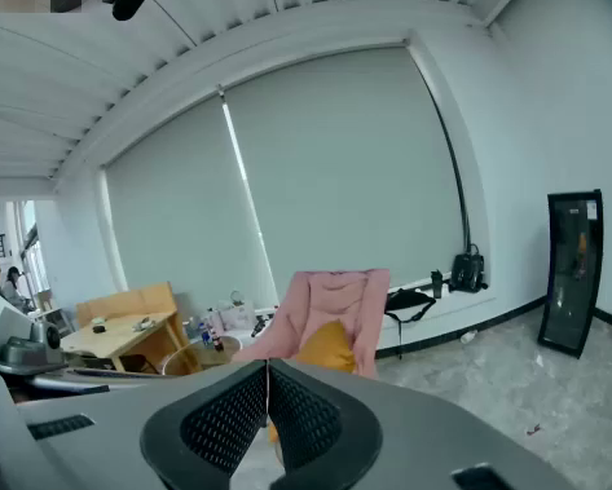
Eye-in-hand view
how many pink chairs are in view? There is one pink chair.
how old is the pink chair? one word Unknown
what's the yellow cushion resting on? the pink chair
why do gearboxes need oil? Oil reduces friction and wear between the gear teeth and helps carry heat away.
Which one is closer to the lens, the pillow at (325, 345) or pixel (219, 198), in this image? The pillow at (325, 345).
